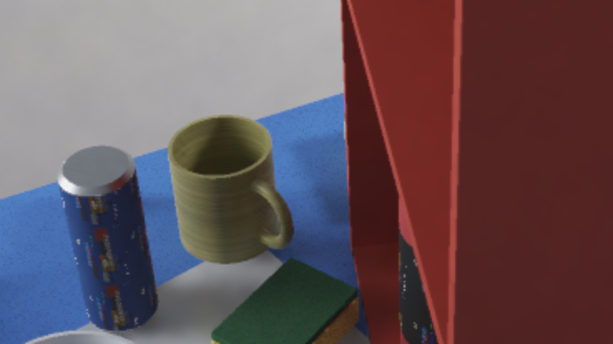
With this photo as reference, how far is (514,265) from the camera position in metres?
0.44

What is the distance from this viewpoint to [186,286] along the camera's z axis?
0.88m

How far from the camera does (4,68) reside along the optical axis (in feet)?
3.91

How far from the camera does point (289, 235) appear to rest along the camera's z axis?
857 mm

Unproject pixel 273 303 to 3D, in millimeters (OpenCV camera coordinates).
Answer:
(-23, 90, 819)

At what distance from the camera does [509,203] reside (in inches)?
16.47

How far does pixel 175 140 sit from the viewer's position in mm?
886

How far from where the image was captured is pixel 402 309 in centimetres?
78.4

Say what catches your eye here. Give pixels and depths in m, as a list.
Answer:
- mug [233, 201]: 0.861 m
- sponge [286, 328]: 0.800 m

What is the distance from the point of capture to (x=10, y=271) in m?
0.90
